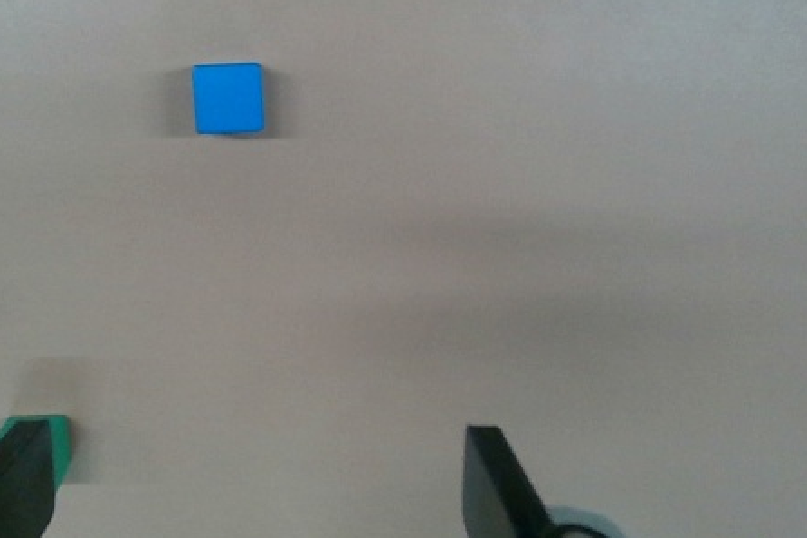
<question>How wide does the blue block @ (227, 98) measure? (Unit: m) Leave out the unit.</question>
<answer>0.051</answer>
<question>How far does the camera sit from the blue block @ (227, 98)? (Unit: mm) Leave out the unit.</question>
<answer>513</answer>
